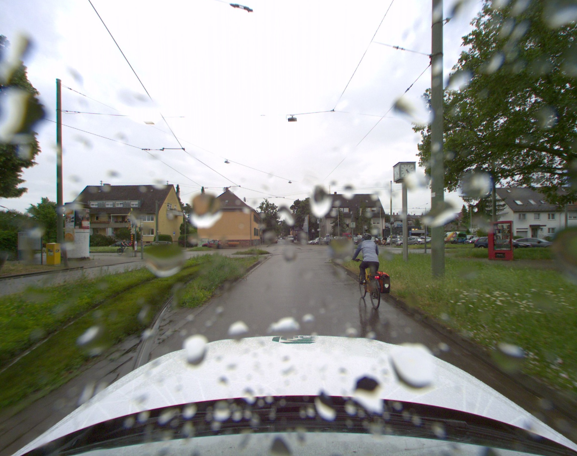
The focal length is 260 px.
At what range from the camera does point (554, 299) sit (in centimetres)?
421

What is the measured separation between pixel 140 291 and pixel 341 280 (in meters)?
6.37

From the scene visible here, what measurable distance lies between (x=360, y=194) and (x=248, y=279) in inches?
2760

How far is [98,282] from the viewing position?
25.6 ft

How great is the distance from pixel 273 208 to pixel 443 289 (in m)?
68.2

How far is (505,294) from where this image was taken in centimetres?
489

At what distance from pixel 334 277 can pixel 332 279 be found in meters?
0.39

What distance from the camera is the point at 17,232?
60.9 feet

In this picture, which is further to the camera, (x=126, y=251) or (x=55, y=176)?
(x=126, y=251)

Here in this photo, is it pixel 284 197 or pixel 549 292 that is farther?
pixel 284 197

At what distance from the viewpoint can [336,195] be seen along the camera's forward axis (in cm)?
7513

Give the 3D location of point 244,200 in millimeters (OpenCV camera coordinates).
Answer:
(-8860, -5346, 52843)

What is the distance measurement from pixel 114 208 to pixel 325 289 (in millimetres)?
57300

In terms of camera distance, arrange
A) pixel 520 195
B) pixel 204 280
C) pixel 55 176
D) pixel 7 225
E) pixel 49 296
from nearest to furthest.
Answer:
1. pixel 49 296
2. pixel 204 280
3. pixel 55 176
4. pixel 7 225
5. pixel 520 195

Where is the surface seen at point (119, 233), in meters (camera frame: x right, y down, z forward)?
(-34.43, 1.10, 53.12)

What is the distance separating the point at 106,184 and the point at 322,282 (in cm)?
6584

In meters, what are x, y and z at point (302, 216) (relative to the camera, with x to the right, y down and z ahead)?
(3.45, -2.71, 65.90)

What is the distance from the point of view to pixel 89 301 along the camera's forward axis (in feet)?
19.6

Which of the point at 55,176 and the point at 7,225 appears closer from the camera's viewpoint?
the point at 55,176

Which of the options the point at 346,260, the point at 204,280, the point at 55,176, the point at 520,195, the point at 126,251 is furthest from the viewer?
the point at 520,195

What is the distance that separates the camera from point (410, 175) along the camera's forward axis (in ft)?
39.6

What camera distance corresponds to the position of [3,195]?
13645 mm

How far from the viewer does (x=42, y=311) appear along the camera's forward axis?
4.93 meters
